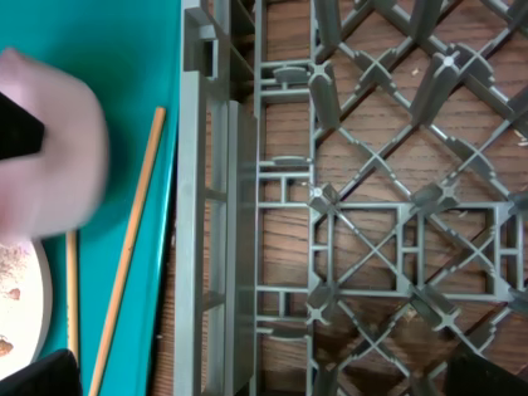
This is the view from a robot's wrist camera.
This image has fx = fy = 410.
To be level with the grey dish rack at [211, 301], the gripper must still advance 0.092m.
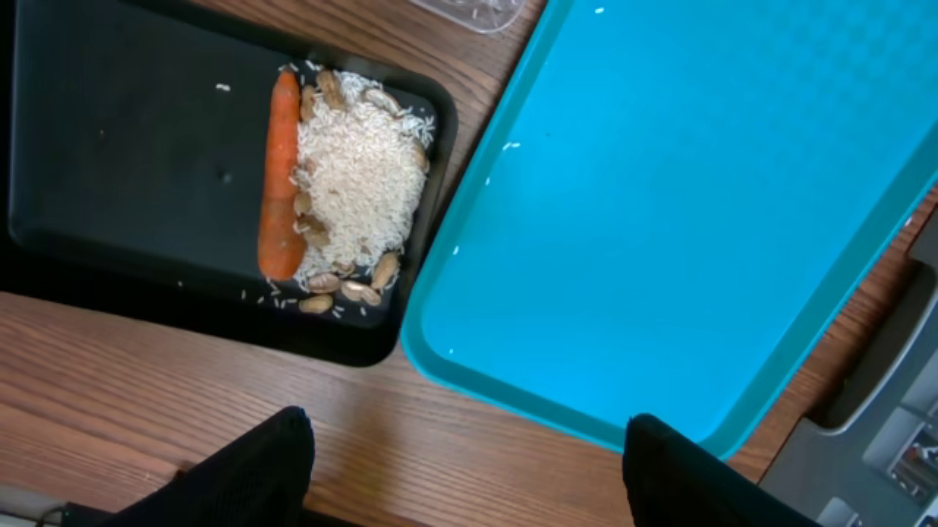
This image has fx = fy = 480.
To be level with the black tray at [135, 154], the gripper must still advance 0.225m.
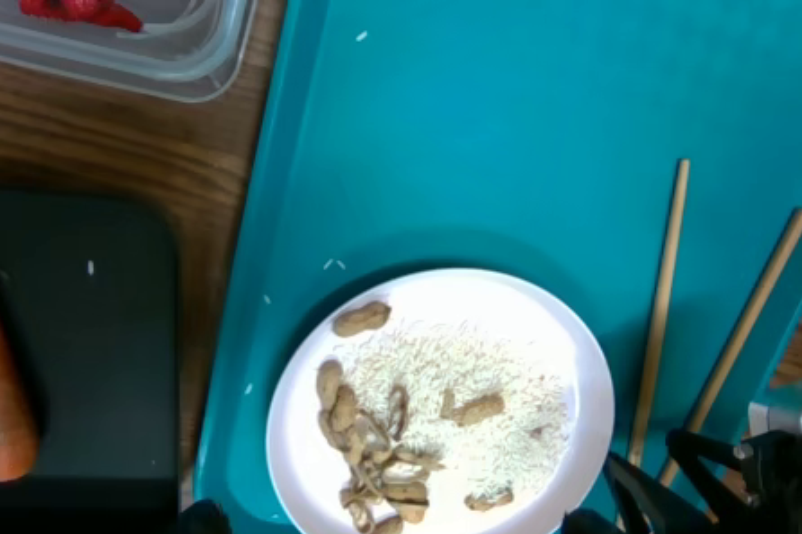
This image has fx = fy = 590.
To be level with the carrot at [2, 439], the gripper must still advance 0.145m.
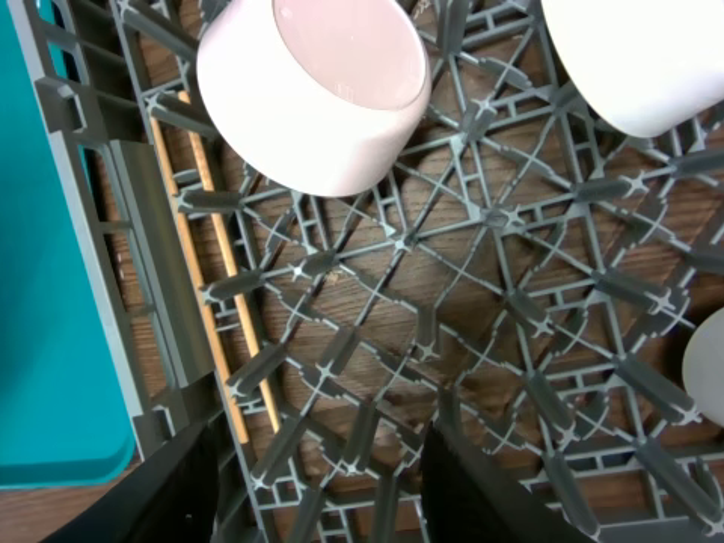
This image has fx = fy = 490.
To be level with the round white bowl at [314, 68], the gripper must still advance 0.151m.
